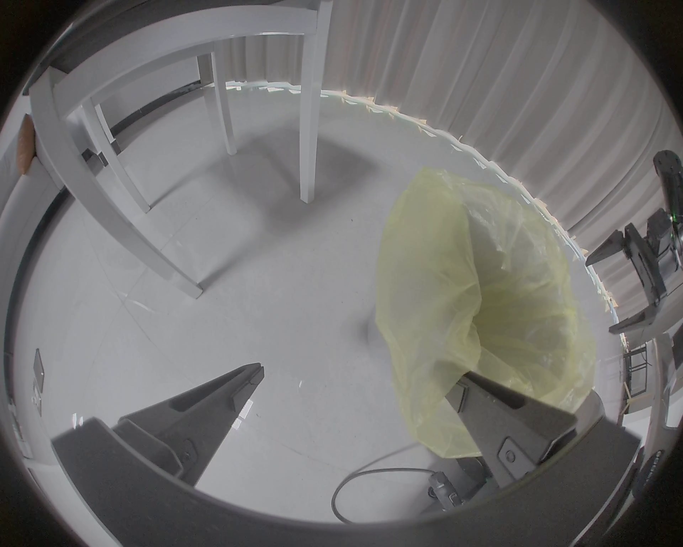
From where the picture was taken, the surface at (x=296, y=377) is about 28.1 cm away.
Between the surface at (x=380, y=106) and the surface at (x=340, y=121), the object deeper in the scene is the surface at (x=380, y=106).
In the depth comparison of the surface at (x=274, y=371) and the surface at (x=244, y=260), the closer one is the surface at (x=274, y=371).
The depth at the surface at (x=382, y=434) is 25.5 cm.
As far as I can tell, the surface at (x=326, y=326) is 32.7 cm from the camera.
The vector from the surface at (x=380, y=106) to the surface at (x=326, y=326) has a length of 133.6 cm.
